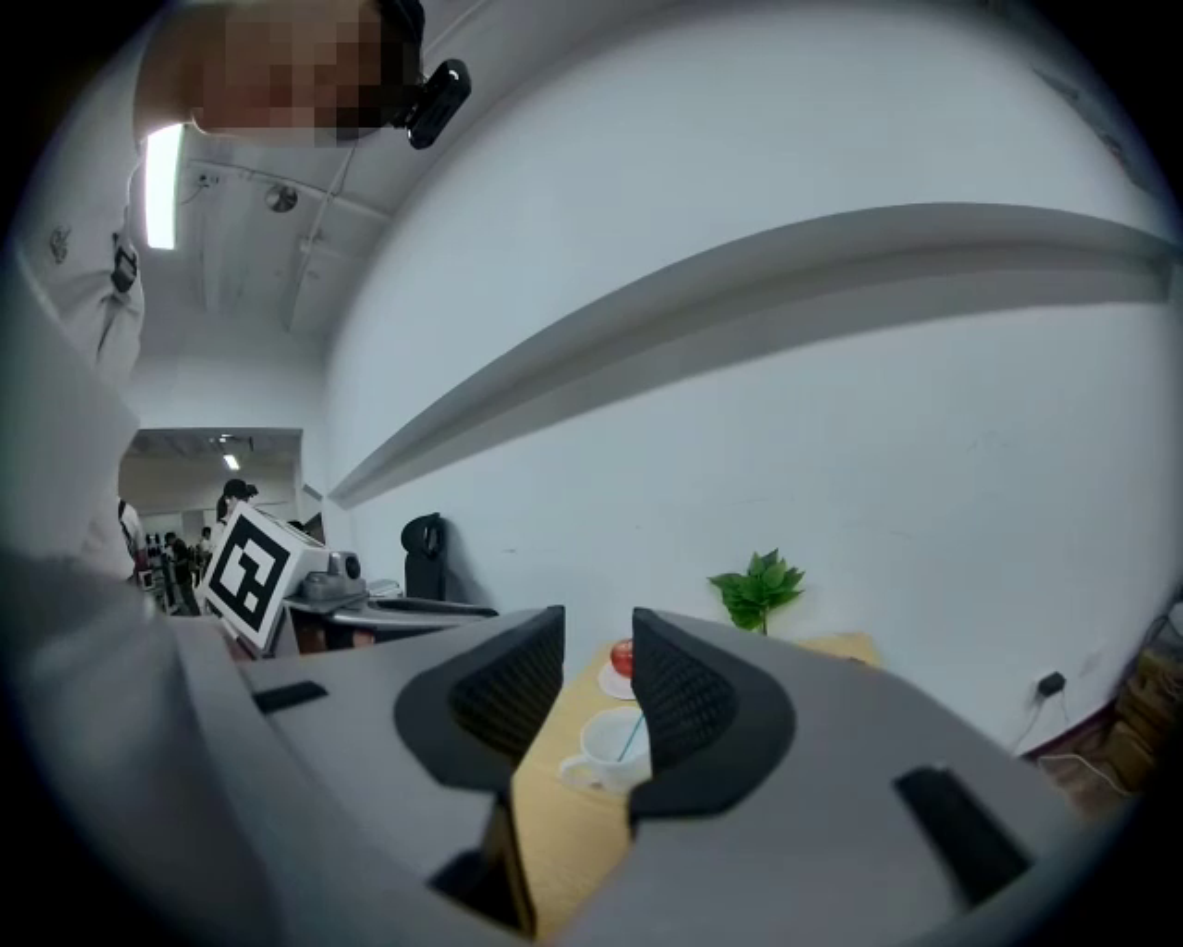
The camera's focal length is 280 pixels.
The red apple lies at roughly 0.500 meters from the camera.
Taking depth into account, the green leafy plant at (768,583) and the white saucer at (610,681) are 0.375 meters apart.
